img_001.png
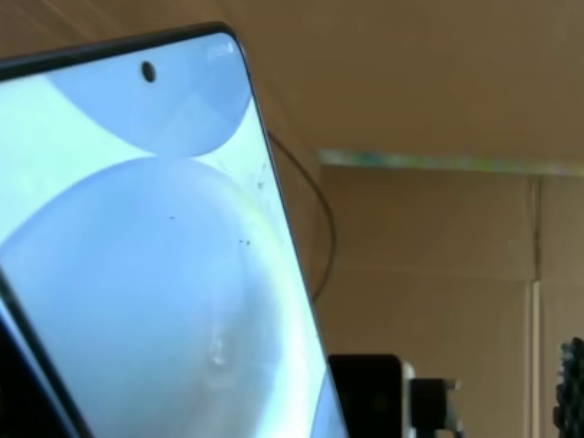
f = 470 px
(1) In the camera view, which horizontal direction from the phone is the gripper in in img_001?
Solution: right
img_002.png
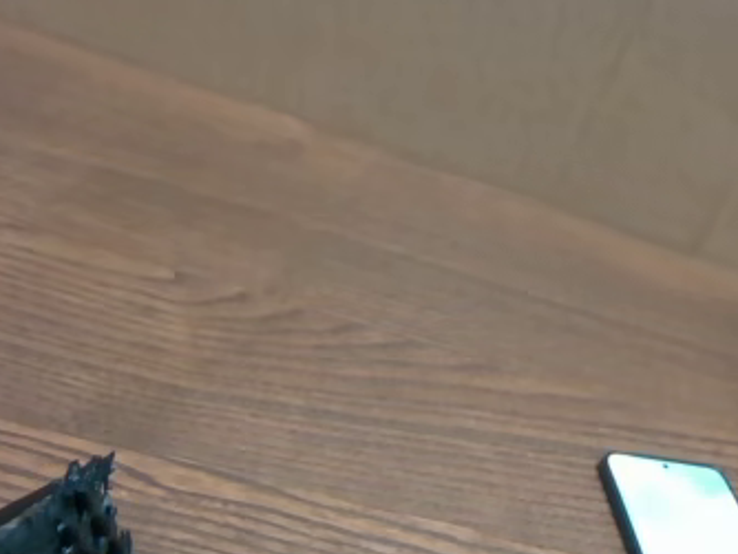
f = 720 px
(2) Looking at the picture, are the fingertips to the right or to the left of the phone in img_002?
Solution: left
